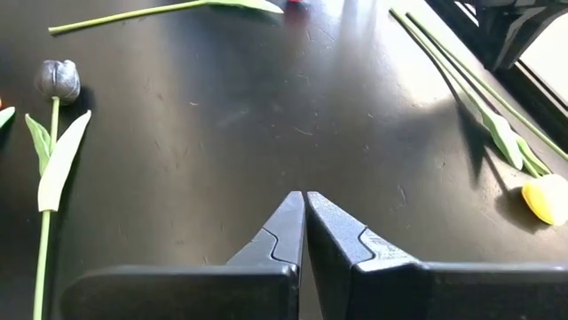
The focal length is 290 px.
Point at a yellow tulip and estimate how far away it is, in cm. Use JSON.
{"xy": [545, 190], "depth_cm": 26.2}
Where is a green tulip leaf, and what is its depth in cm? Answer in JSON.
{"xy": [51, 182], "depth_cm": 23.3}
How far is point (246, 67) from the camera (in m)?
0.332
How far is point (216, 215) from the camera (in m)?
0.248
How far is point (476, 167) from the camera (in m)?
0.296
